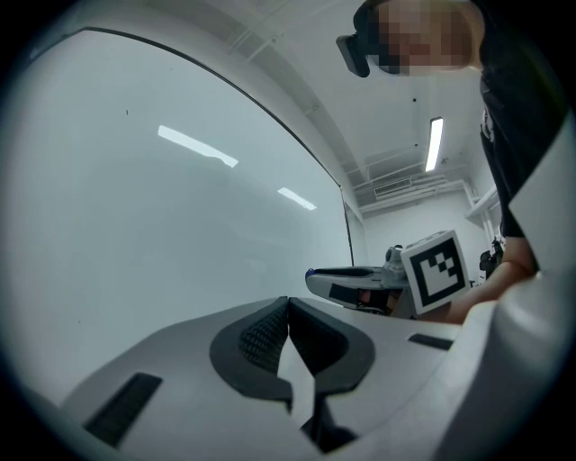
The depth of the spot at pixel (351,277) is 15.8 cm.
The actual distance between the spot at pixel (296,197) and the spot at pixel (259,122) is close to 22.8 cm.
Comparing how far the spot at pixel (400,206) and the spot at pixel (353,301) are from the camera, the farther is the spot at pixel (400,206).
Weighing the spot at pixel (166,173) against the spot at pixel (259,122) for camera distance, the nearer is the spot at pixel (166,173).
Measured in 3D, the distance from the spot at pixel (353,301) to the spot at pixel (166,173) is 28.0 cm.
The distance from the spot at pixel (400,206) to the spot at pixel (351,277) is 433.2 cm.
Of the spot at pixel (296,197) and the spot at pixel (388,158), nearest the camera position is the spot at pixel (296,197).
